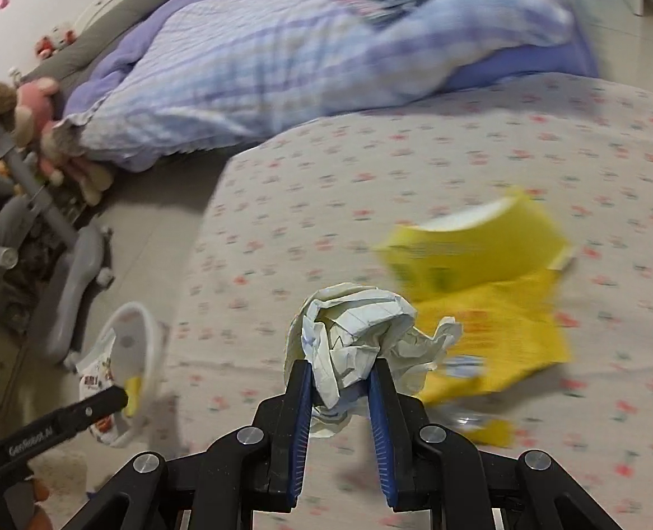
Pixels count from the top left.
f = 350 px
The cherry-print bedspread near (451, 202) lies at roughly 27 cm from the camera.
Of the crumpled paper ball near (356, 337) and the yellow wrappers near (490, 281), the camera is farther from the yellow wrappers.
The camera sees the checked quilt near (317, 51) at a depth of 40 cm.
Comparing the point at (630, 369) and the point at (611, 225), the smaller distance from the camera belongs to the point at (630, 369).
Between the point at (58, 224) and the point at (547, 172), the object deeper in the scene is the point at (58, 224).
